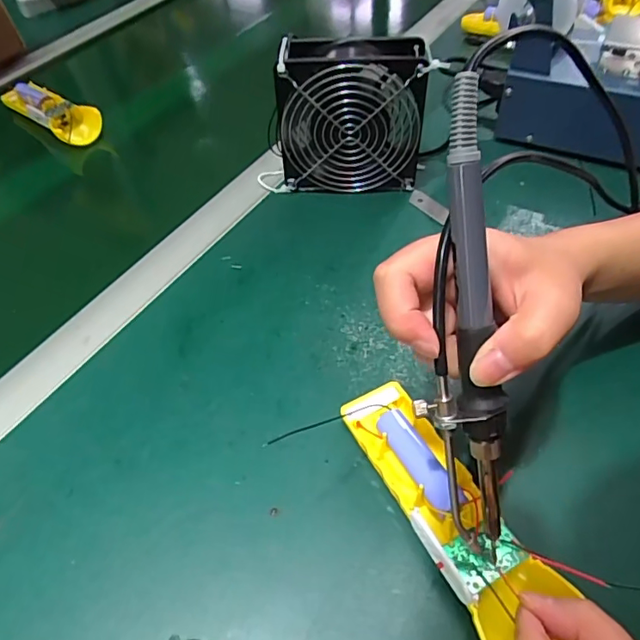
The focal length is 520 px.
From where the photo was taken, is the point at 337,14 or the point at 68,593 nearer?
the point at 68,593

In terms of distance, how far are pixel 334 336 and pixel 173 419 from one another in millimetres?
127

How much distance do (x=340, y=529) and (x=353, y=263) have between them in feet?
0.68

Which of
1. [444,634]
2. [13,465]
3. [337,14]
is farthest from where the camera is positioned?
[337,14]

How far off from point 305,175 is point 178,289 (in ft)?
0.52

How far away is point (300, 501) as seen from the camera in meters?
0.31

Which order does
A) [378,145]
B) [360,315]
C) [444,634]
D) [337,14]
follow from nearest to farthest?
[444,634], [360,315], [378,145], [337,14]

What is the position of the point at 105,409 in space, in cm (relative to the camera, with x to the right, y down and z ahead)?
(-14.5, 6.0, 35.2)

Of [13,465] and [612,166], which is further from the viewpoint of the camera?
[612,166]

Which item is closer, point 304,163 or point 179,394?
point 179,394

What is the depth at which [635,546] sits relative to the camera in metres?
0.28

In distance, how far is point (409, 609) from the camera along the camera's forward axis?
27.1cm

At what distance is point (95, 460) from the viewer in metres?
0.33

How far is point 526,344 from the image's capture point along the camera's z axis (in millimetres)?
205

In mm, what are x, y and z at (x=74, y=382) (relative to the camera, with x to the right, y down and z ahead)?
(-173, 44, 366)

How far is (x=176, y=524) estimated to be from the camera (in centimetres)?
30.6

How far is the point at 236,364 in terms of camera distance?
0.37m

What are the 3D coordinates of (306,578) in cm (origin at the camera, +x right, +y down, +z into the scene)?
(-0.7, 14.1, 28.5)

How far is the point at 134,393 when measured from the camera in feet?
1.18

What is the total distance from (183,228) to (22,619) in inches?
12.41

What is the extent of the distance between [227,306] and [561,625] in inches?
11.42

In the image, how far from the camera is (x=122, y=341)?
15.15 inches

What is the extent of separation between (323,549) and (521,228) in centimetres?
30.7
